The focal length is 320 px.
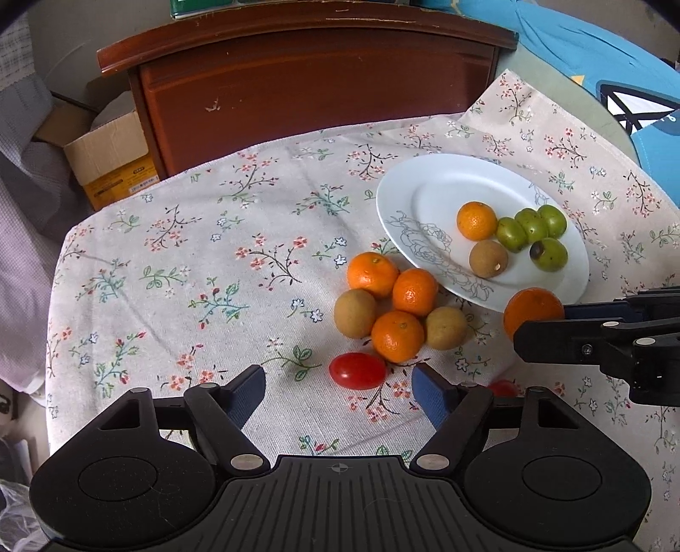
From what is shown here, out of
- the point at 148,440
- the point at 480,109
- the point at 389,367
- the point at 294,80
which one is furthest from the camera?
the point at 480,109

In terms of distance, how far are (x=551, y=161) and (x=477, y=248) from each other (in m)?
0.257

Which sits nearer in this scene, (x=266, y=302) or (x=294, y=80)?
(x=266, y=302)

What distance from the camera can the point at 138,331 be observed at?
18.9 cm

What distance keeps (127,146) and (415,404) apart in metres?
0.450

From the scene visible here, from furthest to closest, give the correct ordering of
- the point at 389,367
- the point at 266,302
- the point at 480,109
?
the point at 480,109
the point at 266,302
the point at 389,367

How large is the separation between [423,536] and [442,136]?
414 millimetres

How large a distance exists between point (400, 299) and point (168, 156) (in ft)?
0.886

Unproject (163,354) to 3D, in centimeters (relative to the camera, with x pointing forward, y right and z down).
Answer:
(18.0, -11.4, 3.9)

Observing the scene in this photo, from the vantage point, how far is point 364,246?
240mm

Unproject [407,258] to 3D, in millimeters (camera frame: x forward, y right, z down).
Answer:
(234, 50, -26)

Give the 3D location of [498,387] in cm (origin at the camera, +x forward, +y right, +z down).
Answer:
(15.8, 8.9, 5.3)

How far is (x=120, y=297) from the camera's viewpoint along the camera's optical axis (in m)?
0.204

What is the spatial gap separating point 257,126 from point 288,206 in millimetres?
112

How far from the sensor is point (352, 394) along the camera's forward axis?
17.3 centimetres

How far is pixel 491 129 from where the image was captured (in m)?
0.371

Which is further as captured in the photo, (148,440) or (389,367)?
(389,367)

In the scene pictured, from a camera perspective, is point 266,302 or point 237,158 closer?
point 266,302

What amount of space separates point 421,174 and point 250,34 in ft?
0.688

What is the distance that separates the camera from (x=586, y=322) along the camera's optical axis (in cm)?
9.7

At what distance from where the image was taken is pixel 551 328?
112mm

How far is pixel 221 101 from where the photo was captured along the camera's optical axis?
25.0cm

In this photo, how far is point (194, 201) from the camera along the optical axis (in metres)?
0.267
